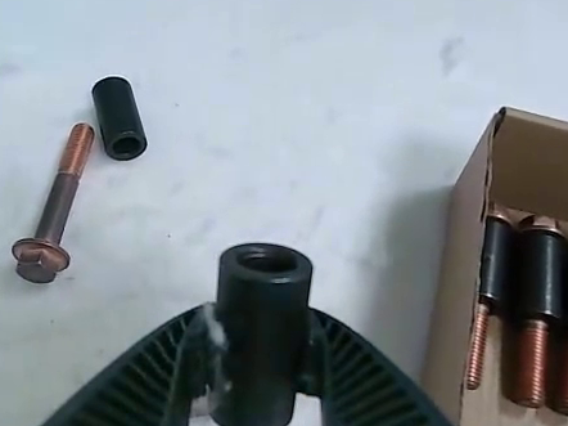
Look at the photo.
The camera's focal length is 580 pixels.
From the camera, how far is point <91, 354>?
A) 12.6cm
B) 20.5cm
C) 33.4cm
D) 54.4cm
B
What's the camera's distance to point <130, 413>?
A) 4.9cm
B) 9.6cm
B
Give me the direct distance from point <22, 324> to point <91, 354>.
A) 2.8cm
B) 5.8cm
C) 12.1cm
A
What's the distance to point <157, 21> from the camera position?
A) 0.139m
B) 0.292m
B
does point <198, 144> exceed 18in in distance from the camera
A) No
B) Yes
A
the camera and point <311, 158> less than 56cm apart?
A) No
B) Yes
B
